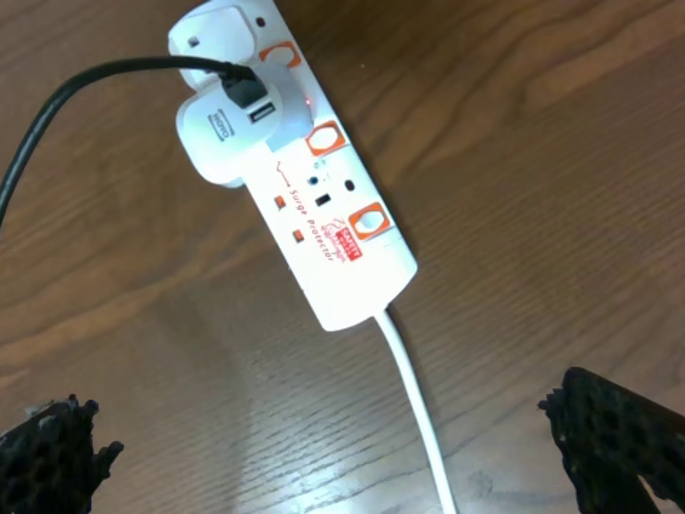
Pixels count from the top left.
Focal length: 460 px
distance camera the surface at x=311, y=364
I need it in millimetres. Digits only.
291
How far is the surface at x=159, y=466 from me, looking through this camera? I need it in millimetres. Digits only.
297
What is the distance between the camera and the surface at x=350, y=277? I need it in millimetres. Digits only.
263
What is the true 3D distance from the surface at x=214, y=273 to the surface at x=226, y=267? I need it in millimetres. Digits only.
8
